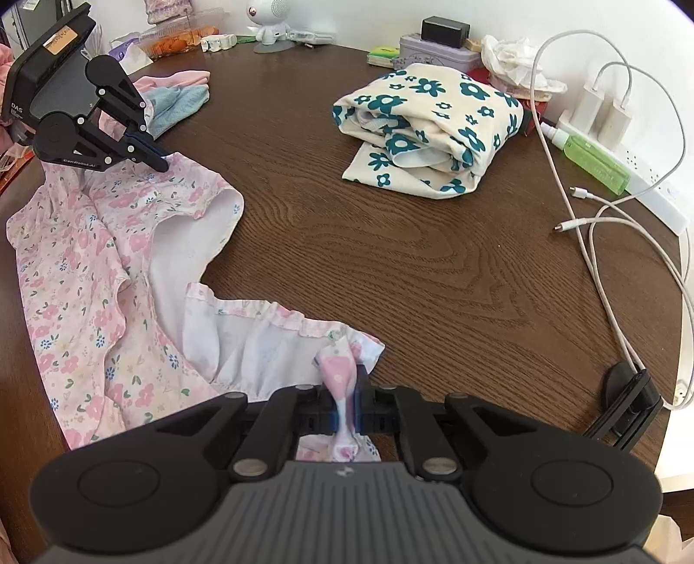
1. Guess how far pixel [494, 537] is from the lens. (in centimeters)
I'd estimate 3.5 centimeters.
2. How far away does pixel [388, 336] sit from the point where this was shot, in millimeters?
About 193 millimeters.
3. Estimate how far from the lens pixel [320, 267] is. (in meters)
Approximately 0.220 meters.
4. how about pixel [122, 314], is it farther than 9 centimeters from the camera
yes
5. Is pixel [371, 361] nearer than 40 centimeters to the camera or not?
yes
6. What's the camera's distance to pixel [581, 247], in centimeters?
The camera is 22.3 centimeters from pixel [581, 247].
